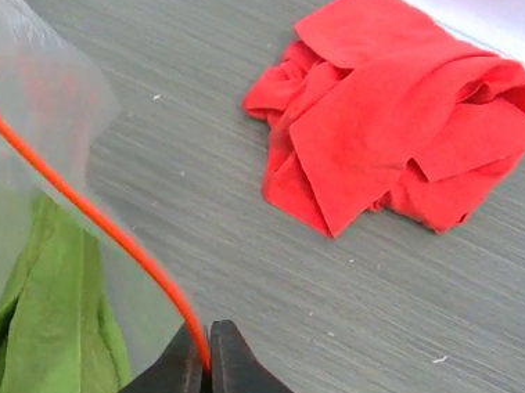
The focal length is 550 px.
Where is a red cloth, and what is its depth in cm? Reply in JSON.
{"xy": [403, 119], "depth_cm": 38.5}
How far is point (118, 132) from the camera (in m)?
0.453
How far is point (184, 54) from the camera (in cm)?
48.7
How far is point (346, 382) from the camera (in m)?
0.406
